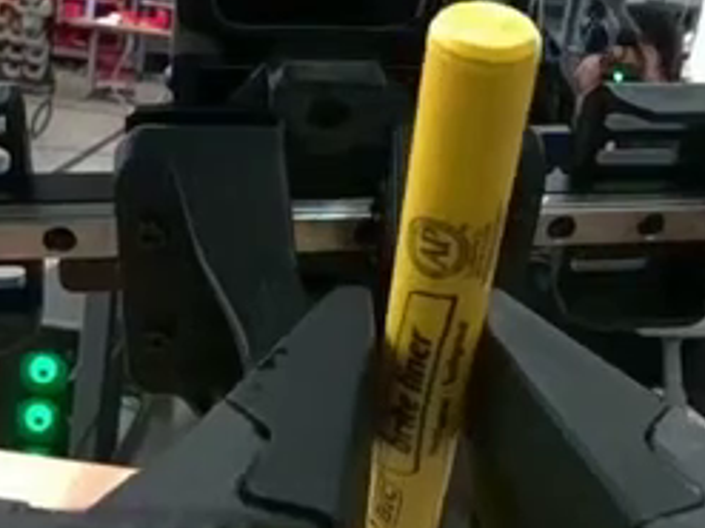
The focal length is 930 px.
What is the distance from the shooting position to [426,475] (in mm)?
101

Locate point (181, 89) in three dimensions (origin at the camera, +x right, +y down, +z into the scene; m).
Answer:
(-0.037, -0.037, 0.195)

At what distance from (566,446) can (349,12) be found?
0.142m

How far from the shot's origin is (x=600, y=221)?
0.650ft

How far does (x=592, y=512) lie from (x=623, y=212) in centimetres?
13.7

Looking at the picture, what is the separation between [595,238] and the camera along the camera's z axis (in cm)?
20.0

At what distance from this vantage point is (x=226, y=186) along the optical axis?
0.174 meters

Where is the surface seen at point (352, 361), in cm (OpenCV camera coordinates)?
(0.0, 0.9, 8.6)

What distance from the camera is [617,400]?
7.8 cm

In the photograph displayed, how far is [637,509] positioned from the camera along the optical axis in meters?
0.063

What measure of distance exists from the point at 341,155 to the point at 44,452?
2.246m

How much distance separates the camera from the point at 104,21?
556.4cm

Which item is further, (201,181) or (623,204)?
(623,204)

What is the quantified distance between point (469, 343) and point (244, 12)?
0.117 m

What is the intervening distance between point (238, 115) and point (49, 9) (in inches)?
229.96

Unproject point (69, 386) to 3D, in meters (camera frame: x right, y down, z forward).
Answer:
(-0.667, 0.285, 2.213)

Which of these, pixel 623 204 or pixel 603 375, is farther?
pixel 623 204

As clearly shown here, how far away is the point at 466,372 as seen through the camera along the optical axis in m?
0.096

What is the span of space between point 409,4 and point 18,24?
592.7cm

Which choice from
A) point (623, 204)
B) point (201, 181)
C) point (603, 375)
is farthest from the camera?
point (623, 204)

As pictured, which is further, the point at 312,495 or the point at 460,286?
the point at 460,286

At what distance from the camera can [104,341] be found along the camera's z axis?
1802 millimetres

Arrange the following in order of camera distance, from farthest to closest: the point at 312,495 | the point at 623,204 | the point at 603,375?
the point at 623,204 > the point at 603,375 > the point at 312,495
